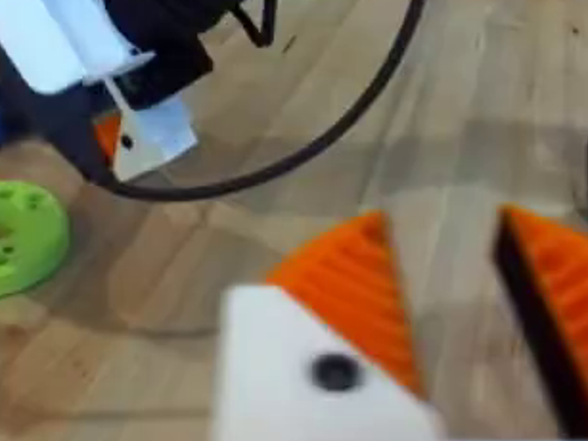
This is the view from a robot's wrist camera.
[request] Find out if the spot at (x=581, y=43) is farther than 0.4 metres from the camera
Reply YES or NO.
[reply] YES
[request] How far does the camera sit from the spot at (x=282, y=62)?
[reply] ~0.636 metres
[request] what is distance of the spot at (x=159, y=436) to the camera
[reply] ~0.323 metres
